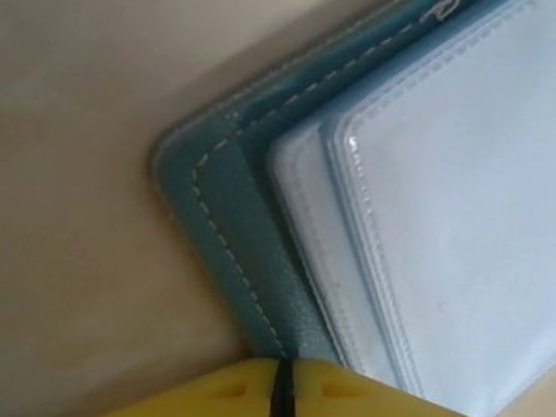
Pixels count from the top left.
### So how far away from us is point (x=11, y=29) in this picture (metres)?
0.054 m.

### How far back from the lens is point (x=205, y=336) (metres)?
0.087 m.

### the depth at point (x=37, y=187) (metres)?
0.063 m.

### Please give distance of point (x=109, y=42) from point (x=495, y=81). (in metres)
0.051 m.

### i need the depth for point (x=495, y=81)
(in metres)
0.080 m.

